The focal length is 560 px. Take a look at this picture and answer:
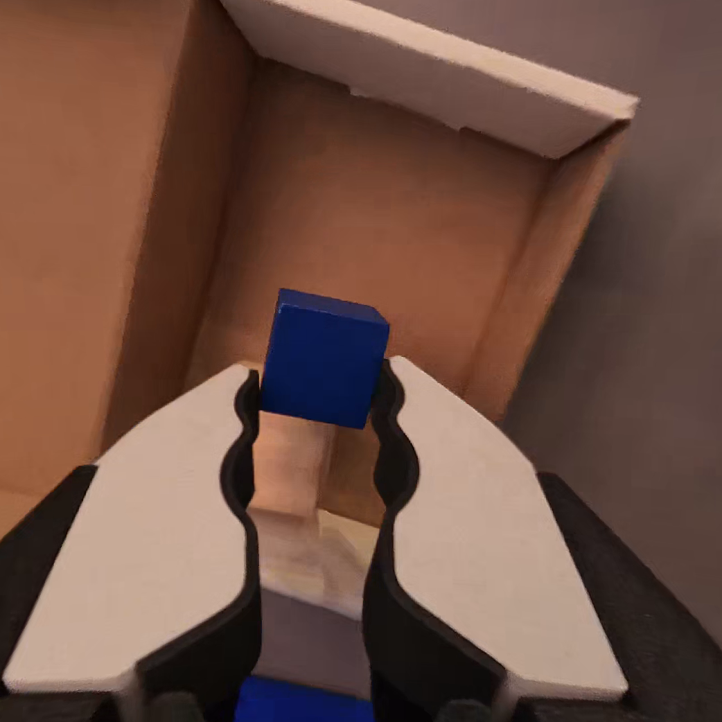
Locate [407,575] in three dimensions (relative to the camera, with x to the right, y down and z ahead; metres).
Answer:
(0.006, 0.029, 0.073)

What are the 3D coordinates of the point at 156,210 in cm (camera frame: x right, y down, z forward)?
(-5.5, -3.9, 14.8)

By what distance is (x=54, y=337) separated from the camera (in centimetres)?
15.0

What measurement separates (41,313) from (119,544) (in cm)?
9.8

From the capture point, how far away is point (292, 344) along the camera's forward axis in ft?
0.398

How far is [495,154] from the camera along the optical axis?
18.8 centimetres

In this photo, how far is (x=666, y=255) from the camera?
0.192 meters

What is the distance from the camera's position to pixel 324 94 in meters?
0.187

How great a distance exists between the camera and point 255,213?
0.640 ft

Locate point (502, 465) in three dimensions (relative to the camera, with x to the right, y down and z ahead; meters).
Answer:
(0.023, 0.019, 0.096)

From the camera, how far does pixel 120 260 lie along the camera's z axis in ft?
0.485

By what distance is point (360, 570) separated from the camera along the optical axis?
18.2cm

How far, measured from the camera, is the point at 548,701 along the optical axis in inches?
2.37
